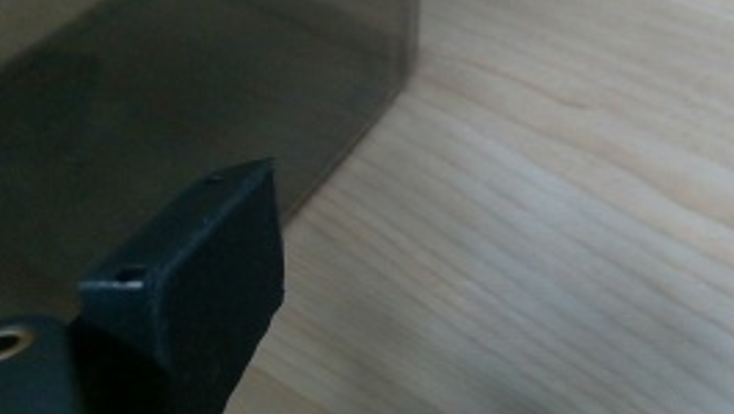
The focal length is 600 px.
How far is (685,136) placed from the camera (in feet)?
0.554

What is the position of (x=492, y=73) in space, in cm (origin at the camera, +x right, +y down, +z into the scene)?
(4.2, -4.4, 19.2)

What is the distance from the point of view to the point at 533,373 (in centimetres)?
13.9

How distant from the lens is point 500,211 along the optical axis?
6.45 inches

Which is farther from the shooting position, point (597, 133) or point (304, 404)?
point (597, 133)

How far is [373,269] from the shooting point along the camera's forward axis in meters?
0.160

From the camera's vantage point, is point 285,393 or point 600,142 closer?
point 285,393

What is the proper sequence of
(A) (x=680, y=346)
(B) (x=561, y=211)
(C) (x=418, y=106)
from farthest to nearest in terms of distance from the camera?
(C) (x=418, y=106)
(B) (x=561, y=211)
(A) (x=680, y=346)

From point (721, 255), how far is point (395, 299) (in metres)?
0.086

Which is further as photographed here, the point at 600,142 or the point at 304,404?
the point at 600,142

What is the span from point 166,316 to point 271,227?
0.026m

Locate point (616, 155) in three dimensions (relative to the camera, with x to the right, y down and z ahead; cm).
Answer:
(7.4, -1.5, 16.8)

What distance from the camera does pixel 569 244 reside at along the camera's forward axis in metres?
0.155

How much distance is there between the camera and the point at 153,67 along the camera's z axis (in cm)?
10.9

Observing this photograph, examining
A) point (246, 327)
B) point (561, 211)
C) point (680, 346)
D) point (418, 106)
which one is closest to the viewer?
point (246, 327)

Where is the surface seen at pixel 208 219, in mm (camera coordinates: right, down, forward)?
(-18, 1, 75)

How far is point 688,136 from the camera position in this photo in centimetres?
16.9

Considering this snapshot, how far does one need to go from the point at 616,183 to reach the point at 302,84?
0.091m

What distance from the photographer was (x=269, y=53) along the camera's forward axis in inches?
5.17

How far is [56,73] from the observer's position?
95 millimetres

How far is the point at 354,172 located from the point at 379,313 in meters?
0.045

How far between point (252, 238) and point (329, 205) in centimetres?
8.9

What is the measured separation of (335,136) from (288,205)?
0.023 metres
